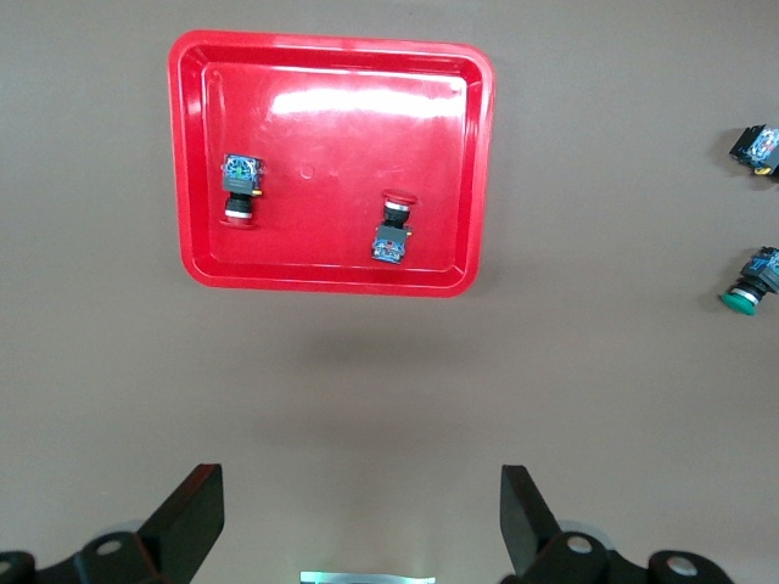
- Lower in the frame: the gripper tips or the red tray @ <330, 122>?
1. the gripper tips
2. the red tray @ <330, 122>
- 1
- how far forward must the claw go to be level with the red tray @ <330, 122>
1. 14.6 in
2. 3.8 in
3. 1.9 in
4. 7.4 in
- 1
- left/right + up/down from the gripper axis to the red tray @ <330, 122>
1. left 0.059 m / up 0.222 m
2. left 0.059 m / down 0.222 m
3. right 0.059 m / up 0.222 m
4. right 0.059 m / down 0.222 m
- 1
